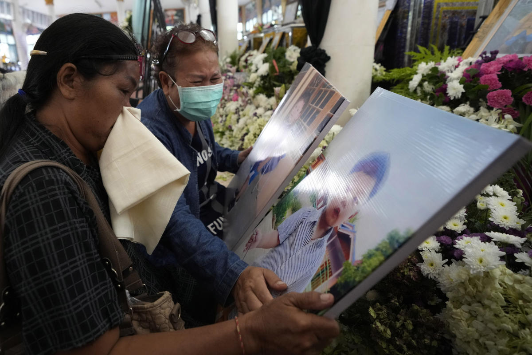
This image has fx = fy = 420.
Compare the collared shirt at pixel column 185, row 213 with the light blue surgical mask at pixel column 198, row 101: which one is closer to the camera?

Should be the collared shirt.

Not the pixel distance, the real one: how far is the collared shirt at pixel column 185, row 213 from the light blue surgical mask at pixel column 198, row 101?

approx 37.0 cm

